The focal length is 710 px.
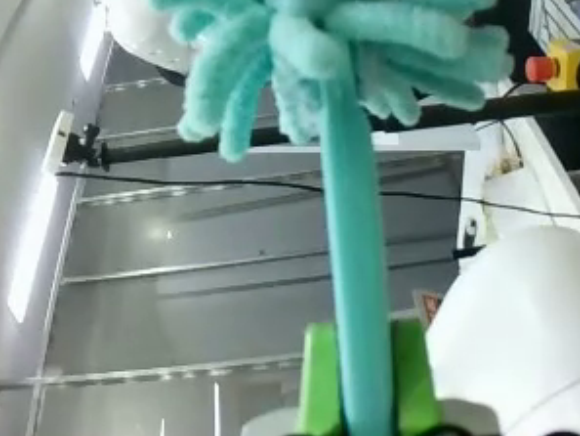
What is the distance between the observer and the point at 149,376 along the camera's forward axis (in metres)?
2.921

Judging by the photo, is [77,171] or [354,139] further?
[77,171]

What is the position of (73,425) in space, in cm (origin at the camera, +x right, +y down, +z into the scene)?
(-89.6, 87.2, 279.2)

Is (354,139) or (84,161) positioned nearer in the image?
(354,139)

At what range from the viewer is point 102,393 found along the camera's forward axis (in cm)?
288.2

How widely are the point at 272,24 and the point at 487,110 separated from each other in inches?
23.39

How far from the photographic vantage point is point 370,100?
12.6 centimetres

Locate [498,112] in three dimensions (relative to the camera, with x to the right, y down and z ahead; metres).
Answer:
(0.205, -0.101, 0.668)

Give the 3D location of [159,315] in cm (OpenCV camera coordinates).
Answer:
(-58.9, 44.6, 316.0)

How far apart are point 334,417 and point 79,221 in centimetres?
367.1

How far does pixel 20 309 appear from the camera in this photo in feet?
10.623

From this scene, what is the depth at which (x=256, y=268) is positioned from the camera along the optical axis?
3.318 m

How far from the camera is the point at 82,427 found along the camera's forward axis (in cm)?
277.8

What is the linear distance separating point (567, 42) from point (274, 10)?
3.101 feet

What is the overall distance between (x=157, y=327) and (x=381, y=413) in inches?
121.57

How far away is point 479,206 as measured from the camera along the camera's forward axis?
50.52 inches

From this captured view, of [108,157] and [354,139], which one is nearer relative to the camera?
[354,139]

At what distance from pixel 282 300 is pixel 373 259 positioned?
3075mm

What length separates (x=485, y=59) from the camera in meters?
0.121

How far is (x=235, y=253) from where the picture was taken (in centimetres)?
341.1

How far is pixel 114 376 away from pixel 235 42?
9.661 feet
